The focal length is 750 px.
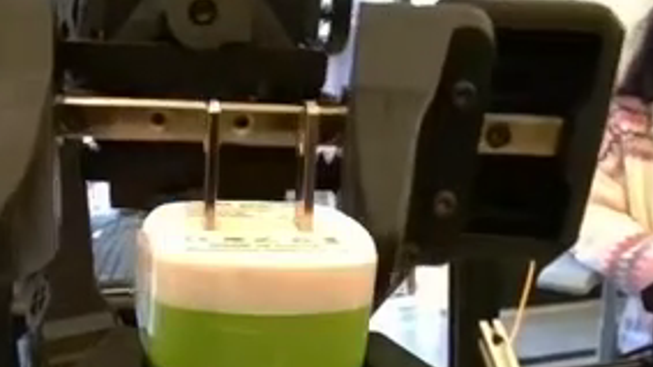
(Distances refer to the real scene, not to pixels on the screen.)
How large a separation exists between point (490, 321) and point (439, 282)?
0.231 ft

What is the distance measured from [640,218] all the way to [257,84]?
149.1 centimetres

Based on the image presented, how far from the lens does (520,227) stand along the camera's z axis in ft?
0.664

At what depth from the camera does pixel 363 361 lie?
0.097m

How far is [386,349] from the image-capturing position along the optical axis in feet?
0.329

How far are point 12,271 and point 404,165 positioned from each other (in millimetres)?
69

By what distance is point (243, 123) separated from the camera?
0.179 meters

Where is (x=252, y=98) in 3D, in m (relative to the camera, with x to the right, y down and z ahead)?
(-0.019, -0.021, 0.185)

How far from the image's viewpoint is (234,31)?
0.185m

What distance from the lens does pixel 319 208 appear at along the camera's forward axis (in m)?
0.115

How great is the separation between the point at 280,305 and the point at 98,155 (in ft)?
0.360

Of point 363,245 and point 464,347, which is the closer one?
point 363,245

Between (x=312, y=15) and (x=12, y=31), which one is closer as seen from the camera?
(x=12, y=31)

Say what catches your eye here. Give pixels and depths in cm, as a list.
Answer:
- green plug-like block [254,365]: 9.2 cm

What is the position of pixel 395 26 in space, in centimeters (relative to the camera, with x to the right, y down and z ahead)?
(1.3, -3.3, 16.4)

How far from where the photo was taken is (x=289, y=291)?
9.2 cm

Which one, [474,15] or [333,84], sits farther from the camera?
[333,84]

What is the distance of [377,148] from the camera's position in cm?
13.9
